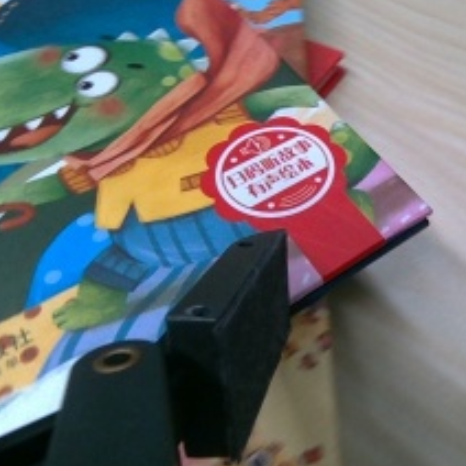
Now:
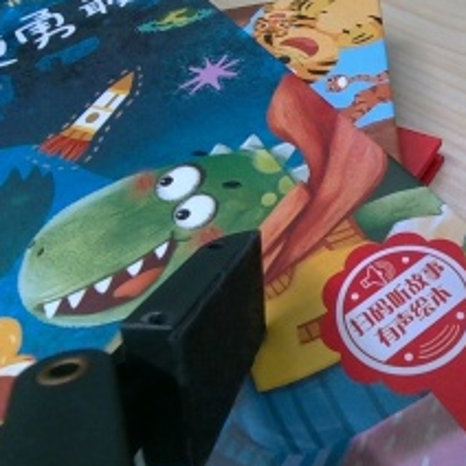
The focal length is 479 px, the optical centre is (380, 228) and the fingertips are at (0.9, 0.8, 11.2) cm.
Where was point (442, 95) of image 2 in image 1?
[348, 21]
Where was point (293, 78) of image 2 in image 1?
out of view
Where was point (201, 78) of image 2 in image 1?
out of view
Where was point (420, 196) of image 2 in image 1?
[302, 92]
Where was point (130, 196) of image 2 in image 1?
[34, 65]
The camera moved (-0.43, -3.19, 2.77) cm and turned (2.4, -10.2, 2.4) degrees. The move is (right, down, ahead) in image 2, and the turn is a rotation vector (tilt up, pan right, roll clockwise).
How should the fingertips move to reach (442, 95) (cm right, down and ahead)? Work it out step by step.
In image 1: (348, 21)
Lens distortion: small
Corrected for the turn = (348, 21) rotated by (-2.4, 10.2, -2.4) degrees = (425, 44)
Parallax in y = 44 - 95 = -51 px
Pixels from centre = 44 - 228 = -184 px
Depth = (focal length · move down - pixels from centre · move ahead) / parallax = (479 · (-3.19) - (-184) · 2.77) / (-51) = (-1528.01 - (-509.68)) / (-51) = -1018.33 / (-51) = 20.0 cm
Right of the camera = (x - centre x) · depth / focal length = (442 - 380) · 20.0 / 479 = 2.6 cm
Down from the camera = (y - centre y) · depth / focal length = (95 - 228) · 20.0 / 479 = -5.6 cm
Offset = (right, down, depth) - fingertips = (2.6, -5.6, 20.0) - (0.9, 0.8, 11.2) = (1.7, -6.4, 8.8) cm
Would the fingertips close on that exact spot? no
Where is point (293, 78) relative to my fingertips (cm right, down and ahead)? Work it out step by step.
In image 1: out of view, so can't triangulate
Depth ≈ 15.3 cm
Right of the camera = (x - centre x) · depth / focal length = (293 - 380) · 15.3 / 479 = -2.8 cm
Down from the camera = (y - centre y) · depth / focal length = (78 - 228) · 15.3 / 479 = -4.8 cm
Offset = (right, down, depth) - fingertips = (-2.8, -4.8, 15.3) - (0.9, 0.8, 11.2) = (-3.7, -5.6, 4.1) cm
Would the fingertips close on that exact spot? no
